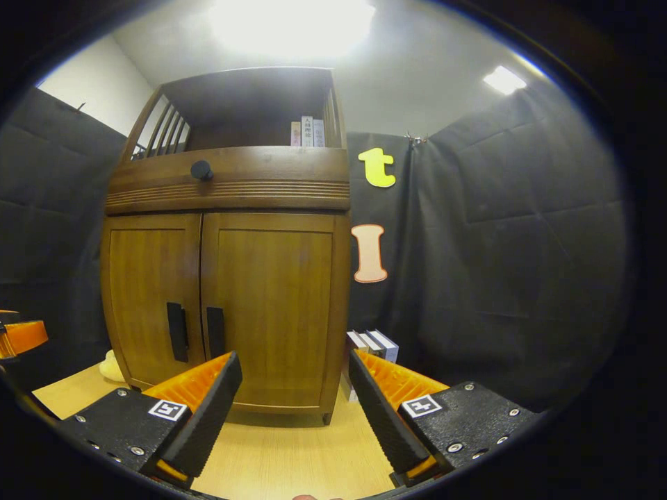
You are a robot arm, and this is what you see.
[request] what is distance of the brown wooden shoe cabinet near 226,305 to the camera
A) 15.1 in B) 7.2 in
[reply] A
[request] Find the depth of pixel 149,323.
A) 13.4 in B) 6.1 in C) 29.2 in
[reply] A
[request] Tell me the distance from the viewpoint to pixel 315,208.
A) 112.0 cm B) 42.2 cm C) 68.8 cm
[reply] B
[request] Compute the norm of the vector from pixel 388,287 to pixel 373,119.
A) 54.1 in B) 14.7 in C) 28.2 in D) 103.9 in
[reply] A
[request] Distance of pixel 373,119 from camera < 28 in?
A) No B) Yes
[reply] A
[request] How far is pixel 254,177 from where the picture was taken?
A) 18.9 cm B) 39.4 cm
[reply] B
